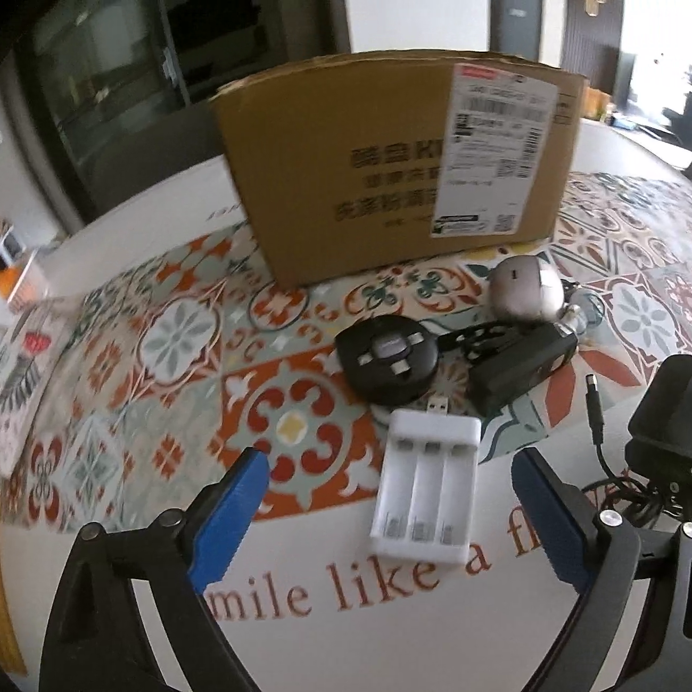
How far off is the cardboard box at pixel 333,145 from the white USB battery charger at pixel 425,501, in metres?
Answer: Around 0.195 metres.
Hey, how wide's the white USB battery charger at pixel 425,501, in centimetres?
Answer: I'd estimate 4.7 centimetres.
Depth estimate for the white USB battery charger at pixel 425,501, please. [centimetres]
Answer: That's 15.2 centimetres.
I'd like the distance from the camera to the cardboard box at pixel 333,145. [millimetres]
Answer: 150 millimetres, roughly.
